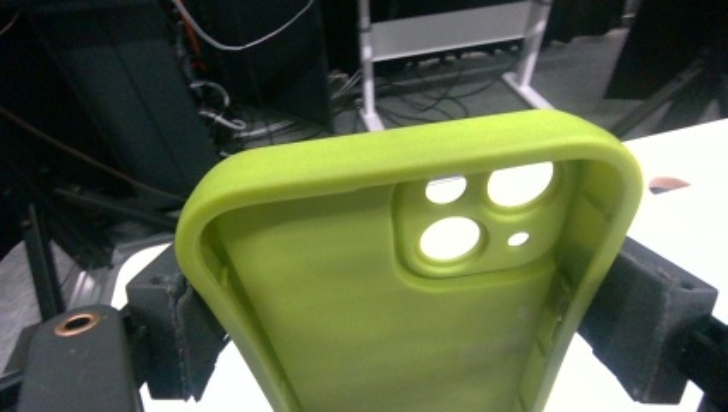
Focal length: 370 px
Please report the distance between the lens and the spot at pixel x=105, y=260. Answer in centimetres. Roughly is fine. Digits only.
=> 105
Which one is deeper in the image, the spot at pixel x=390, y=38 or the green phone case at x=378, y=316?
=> spot at pixel x=390, y=38
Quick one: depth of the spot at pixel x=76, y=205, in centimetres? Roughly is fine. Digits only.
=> 97
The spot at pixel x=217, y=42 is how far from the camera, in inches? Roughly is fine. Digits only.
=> 56
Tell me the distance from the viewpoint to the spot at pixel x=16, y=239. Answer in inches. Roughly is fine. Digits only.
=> 36
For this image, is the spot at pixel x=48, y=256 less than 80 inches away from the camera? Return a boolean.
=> true
